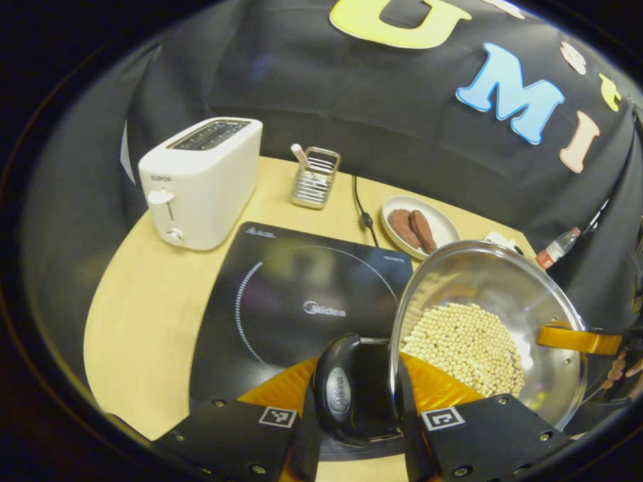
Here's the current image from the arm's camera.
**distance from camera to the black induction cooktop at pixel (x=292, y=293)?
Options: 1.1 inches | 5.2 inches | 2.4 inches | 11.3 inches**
11.3 inches

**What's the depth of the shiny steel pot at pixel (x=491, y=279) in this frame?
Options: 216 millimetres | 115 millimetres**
216 millimetres

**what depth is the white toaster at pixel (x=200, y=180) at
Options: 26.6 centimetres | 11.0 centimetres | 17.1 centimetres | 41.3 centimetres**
26.6 centimetres

